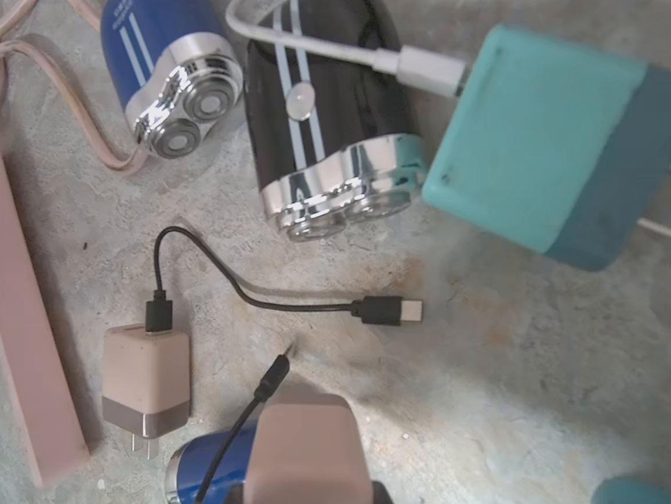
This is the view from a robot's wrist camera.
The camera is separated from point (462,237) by 13.3 centimeters.
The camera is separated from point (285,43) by 12.3 centimeters.
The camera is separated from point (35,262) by 26.5 centimeters.
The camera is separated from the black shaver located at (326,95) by 11.8 centimeters.
